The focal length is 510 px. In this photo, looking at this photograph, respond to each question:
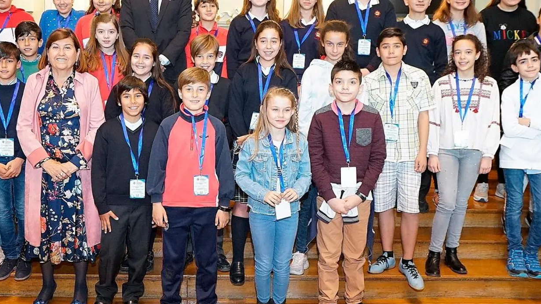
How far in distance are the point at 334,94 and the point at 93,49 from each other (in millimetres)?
1571

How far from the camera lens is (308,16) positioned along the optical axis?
3638 millimetres

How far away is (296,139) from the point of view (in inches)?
111

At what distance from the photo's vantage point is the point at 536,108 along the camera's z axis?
11.2ft

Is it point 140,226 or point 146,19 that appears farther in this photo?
point 146,19

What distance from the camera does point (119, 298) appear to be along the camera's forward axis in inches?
127

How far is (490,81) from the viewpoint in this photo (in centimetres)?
334

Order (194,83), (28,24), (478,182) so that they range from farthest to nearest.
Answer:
(478,182) → (28,24) → (194,83)

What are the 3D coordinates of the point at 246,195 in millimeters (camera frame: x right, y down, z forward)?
(-146, 265, 3127)

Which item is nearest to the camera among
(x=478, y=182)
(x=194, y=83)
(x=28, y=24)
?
(x=194, y=83)

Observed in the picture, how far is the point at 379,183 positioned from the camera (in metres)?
3.20

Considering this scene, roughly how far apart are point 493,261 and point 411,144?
1.28 meters

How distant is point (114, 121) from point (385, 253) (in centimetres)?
195

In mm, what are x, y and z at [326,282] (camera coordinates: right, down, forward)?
(314, 744, 3004)

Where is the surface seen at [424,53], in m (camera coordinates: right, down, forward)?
(1.07, -0.69, 3.66)

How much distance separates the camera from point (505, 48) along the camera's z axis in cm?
402

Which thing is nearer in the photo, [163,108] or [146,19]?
[163,108]

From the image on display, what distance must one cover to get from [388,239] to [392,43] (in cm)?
126

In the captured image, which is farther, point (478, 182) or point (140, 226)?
point (478, 182)

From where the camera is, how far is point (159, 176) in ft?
8.97

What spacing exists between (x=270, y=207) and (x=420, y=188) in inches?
65.0

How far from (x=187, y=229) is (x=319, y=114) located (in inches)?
38.7

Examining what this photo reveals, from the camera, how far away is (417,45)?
3.66 meters
